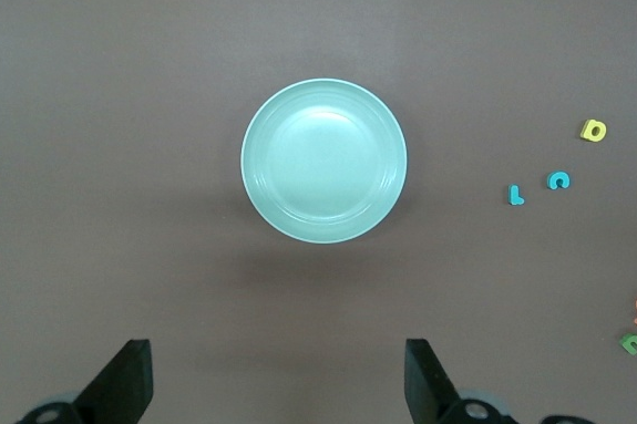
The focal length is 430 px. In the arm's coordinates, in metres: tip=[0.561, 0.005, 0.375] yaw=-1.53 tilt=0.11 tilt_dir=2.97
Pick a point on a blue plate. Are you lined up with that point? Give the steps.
Blue plate: at (324, 151)
Going straight down, the gripper lands at: (305, 176)
Error right in the picture ≈ 0.023 m
Error up in the picture ≈ 0.031 m
Picture right, in the arm's axes = (cos(yaw), sin(yaw)) = (cos(-1.53), sin(-1.53)) = (0.041, -0.999)
Picture up, in the arm's axes = (-sin(yaw), cos(yaw)) = (0.999, 0.041)
Move = error right × picture right + error up × picture up = 0.023 × (0.041, -0.999) + 0.031 × (0.999, 0.041) = (0.032, -0.022) m
Goal = tip + move = (0.561, 0.005) + (0.032, -0.022) = (0.593, -0.017) m
Length of the move = √(0.032² + (-0.022)²) = 0.039 m
Lined up (within 0.02 m)? 0.039 ≥ 0.02, so no
